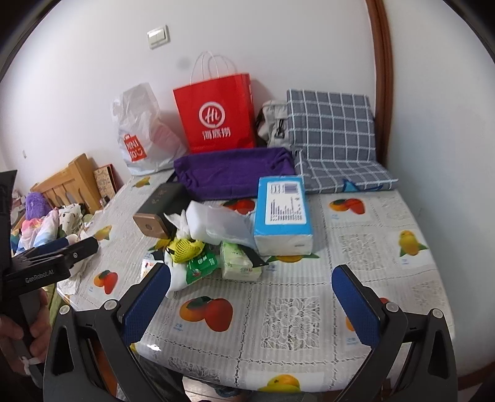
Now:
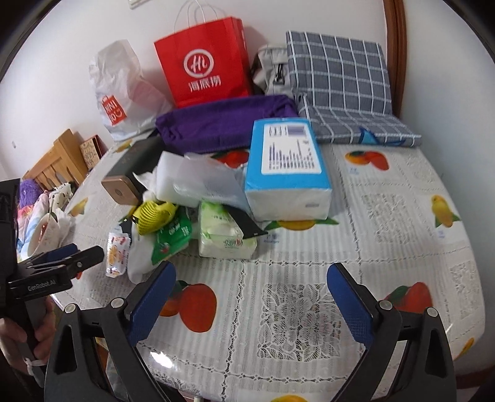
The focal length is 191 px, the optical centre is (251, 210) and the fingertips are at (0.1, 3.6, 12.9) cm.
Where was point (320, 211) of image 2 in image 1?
[305, 249]
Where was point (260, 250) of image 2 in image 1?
[263, 276]
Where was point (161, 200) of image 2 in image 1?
[193, 239]
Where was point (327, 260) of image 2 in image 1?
[310, 282]
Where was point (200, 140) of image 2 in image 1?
[217, 189]
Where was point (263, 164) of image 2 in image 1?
[266, 217]
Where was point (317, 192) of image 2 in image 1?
[303, 236]
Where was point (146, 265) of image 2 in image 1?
[180, 285]
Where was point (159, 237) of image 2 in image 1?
[190, 265]
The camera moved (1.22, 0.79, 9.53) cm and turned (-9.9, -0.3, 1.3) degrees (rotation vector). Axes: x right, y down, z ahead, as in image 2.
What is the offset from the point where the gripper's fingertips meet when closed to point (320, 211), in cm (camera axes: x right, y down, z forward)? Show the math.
In image 1: (305, 249)
Lens distortion: small
With the camera's turn undone = (305, 249) rotated by (9.9, 0.3, -1.3) degrees = (306, 214)
Parallax in x = 306 - 320 = -14 px
Pixels from centre = 306 - 251 = 55 px
Depth = (focal length × move right - pixels from centre × move ahead) / parallax = (191 × 1.22 - 55 × 9.53) / (-14) = (233.02 - 524.15) / (-14) = -291.13 / (-14) = 20.8 cm
Right of the camera ≈ 7.8 cm
Down from the camera ≈ 0.1 cm
From the fingertips = (right, down, depth) - fingertips = (7.8, 0.1, 20.8) - (0.1, 3.6, 12.9) = (7.7, -3.5, 7.9) cm
Between the fingers? no
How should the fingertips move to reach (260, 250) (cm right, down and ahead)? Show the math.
In image 1: (263, 276)
Lens distortion: small
With the camera's turn undone = (263, 276) rotated by (9.9, 0.3, -1.3) degrees = (265, 241)
Parallax in y = 241 - 250 = -9 px, too small to triangulate
Depth by eye ≈ 20.4 cm
Right of the camera = (x - centre x) × depth / focal length = (260 - 251) × 20.4 / 191 = 1.0 cm
Down from the camera = (y - centre y) × depth / focal length = (250 - 210) × 20.4 / 191 = 4.3 cm
From the fingertips = (right, down, depth) - fingertips = (1.0, 4.3, 20.4) - (0.1, 3.6, 12.9) = (0.9, 0.7, 7.5) cm
Between the fingers? no
